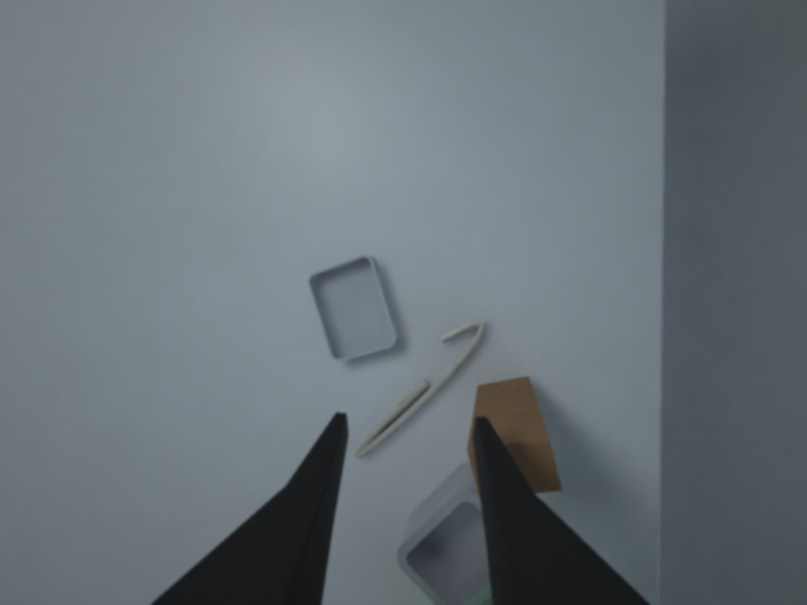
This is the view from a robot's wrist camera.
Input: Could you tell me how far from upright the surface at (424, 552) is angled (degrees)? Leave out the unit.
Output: 0
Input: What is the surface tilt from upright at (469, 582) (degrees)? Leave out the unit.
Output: 0
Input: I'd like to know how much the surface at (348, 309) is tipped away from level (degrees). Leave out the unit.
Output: 0
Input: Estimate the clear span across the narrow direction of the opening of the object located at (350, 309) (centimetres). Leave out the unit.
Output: 5.0
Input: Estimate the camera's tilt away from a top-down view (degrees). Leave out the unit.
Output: 15
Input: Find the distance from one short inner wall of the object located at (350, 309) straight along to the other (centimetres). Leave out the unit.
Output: 6.5
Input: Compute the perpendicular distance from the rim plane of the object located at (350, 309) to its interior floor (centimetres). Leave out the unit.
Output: 0.9
